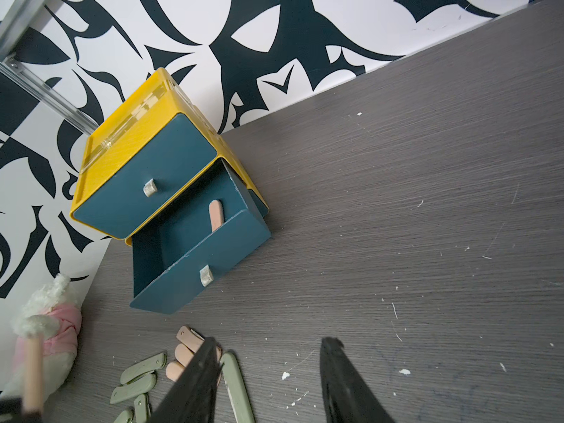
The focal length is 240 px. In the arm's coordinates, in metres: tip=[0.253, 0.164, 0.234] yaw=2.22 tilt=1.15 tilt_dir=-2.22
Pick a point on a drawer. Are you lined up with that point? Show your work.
Drawer: at (170, 160)
Spot straight below the gripper: (382, 376)
Offset right in the image ≈ -0.165 m
Offset up in the image ≈ 0.207 m
Image right, in the arm's axes = (cos(yaw), sin(yaw)) = (cos(2.22), sin(2.22)) = (-0.605, 0.797)
Image up, in the arm's axes = (-sin(yaw), cos(yaw)) = (-0.797, -0.605)
Move = offset right × image right + offset up × image up = -0.165 × (-0.605, 0.797) + 0.207 × (-0.797, -0.605) = (-0.065, -0.257) m
Target = tip + move = (0.253, 0.164) + (-0.065, -0.257) = (0.188, -0.093) m
Length of the move = √((-0.065)² + (-0.257)²) = 0.265 m
Lined up (within 0.02 m)? 0.265 ≥ 0.02, so no
